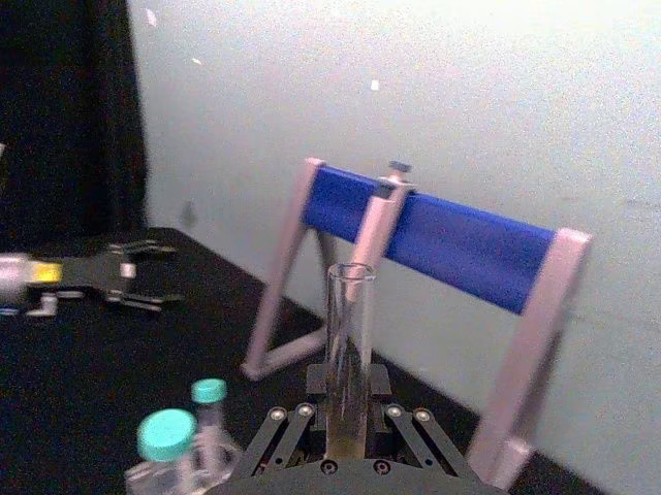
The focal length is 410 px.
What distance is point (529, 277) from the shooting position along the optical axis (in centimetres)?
30.7

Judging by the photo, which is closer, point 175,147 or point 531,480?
point 531,480

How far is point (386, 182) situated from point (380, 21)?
24.3 centimetres

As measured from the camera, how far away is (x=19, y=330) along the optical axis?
1.801 feet

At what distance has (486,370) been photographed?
0.480 meters

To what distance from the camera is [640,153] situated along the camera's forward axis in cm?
33.9

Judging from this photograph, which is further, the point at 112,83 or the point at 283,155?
the point at 112,83

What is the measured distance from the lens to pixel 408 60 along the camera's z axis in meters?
0.466

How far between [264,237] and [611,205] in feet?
1.718

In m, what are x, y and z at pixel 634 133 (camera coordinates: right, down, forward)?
(0.258, -0.096, 0.339)

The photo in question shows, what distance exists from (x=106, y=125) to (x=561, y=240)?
0.987m

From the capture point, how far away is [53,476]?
359mm

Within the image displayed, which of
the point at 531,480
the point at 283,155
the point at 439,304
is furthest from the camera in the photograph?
the point at 283,155

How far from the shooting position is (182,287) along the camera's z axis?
704mm

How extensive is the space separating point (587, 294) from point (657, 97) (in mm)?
179

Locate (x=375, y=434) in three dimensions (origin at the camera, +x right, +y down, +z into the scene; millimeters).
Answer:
(15, 61, 132)

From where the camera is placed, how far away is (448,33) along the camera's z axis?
1.403 ft

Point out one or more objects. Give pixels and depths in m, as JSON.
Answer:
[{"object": "test tube", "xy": [348, 331], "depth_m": 0.134}]
